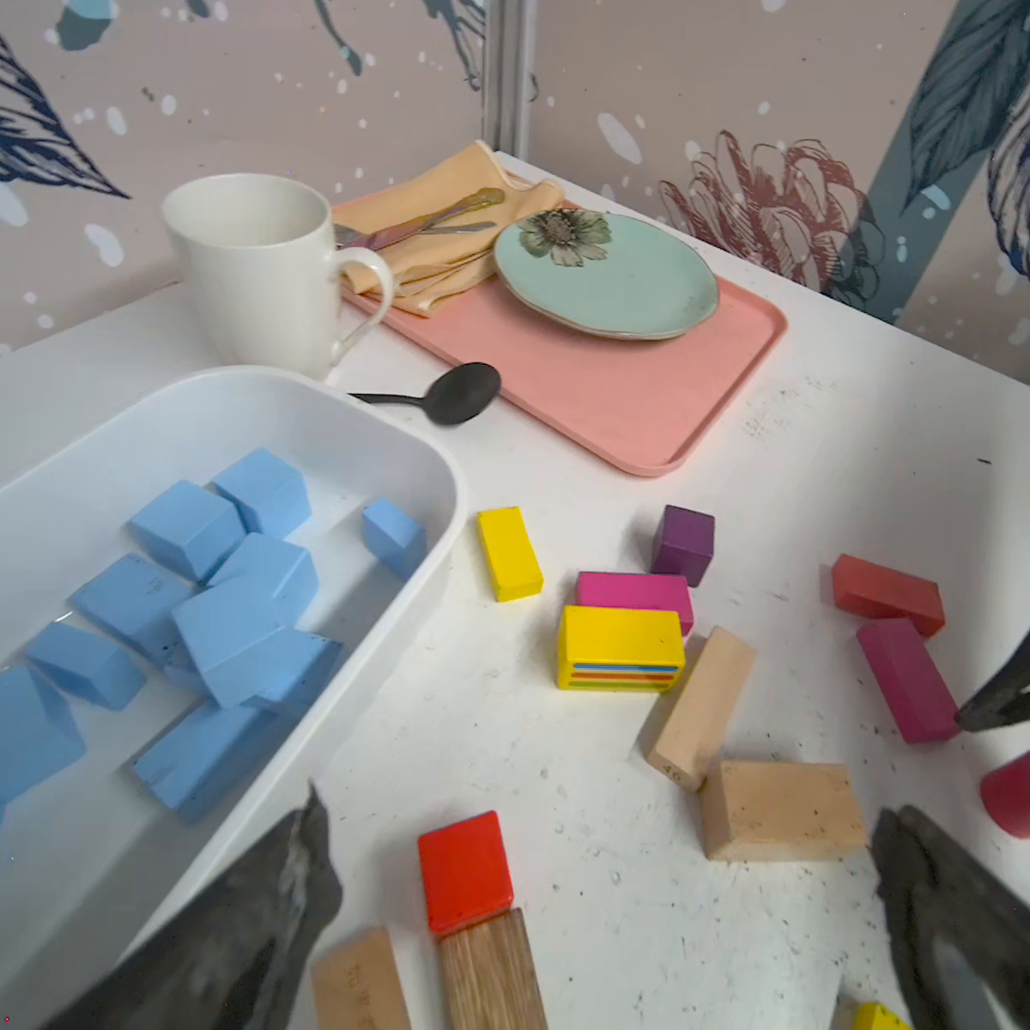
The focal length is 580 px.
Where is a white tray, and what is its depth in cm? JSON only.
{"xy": [97, 863], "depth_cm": 21.1}
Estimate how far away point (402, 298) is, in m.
0.443
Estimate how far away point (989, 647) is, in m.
0.348
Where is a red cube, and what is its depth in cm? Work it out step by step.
Pixel: (463, 852)
Opposite edges: (423, 883), (507, 865)
Size in the image = sqrt((507 - 423)^2 + (883 - 865)^2) = 86 px
Real size: about 2.9 cm
Depth = focal length * real size / size in the image = 580 * 2.9 / 86 = 19.6 cm
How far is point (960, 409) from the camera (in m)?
0.508
